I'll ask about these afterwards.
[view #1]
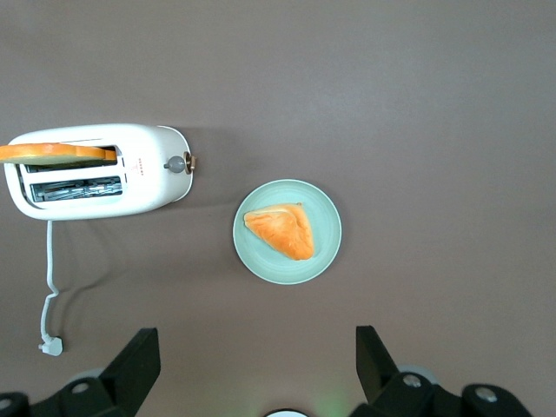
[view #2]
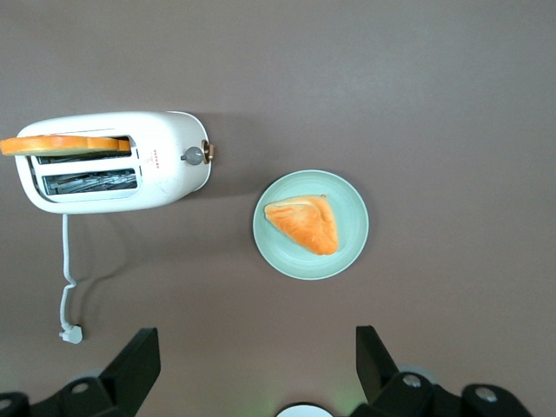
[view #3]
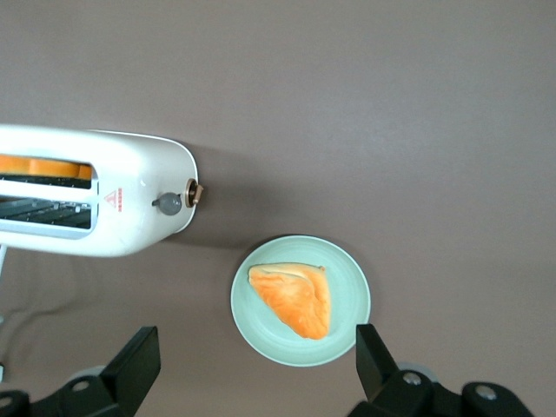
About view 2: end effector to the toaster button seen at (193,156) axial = 29.8 cm
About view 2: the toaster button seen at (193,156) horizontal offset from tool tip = left 10.8 cm
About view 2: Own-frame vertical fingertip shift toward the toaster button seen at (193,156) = up
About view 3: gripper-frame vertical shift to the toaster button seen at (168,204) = up 3.3 cm
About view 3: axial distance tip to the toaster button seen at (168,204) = 19.5 cm
